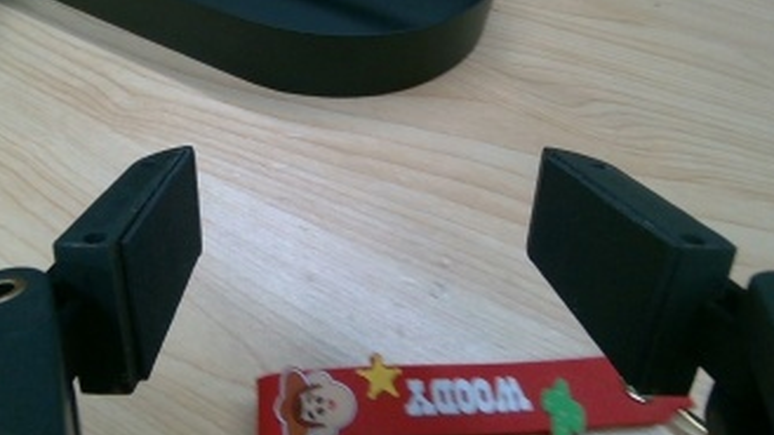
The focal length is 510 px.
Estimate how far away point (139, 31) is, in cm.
22.0
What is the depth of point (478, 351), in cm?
13.9
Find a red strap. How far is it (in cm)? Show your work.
Location: (375, 403)
Edges: (259, 399), (688, 399)
Size in pixels = 688 − 259 = 429 px
Physical size ≈ 10.4 cm
Depth = focal length × physical size / size in pixels = 510 × 10.4 / 429 = 12.4 cm
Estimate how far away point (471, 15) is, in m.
0.20
